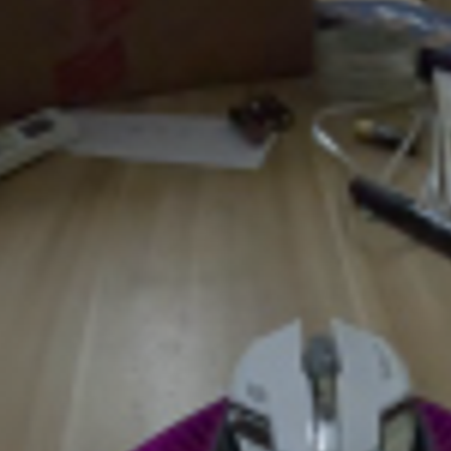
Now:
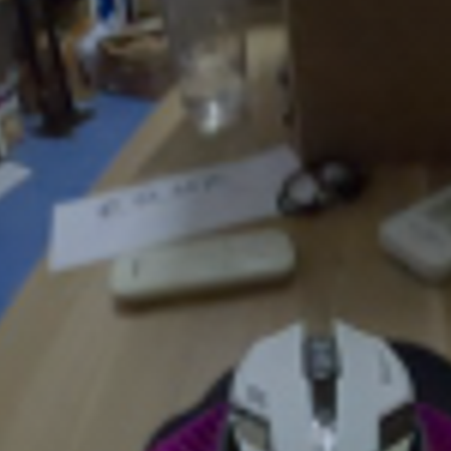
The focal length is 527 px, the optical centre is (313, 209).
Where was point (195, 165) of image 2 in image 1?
out of view
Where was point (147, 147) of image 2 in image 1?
out of view
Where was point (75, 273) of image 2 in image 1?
out of view
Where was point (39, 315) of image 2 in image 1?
out of view
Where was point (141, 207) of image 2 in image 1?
out of view
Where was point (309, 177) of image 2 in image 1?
out of view
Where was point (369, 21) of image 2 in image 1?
out of view
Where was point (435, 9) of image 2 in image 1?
out of view
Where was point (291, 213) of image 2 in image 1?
out of view
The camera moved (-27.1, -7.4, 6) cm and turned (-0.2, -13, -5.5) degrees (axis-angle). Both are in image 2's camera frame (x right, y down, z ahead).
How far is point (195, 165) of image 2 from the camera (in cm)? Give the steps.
Match in image 1: out of view, so can't triangulate
Depth ≈ 47.1 cm
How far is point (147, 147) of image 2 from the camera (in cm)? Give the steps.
Match in image 1: out of view, so can't triangulate
Depth ≈ 50.7 cm
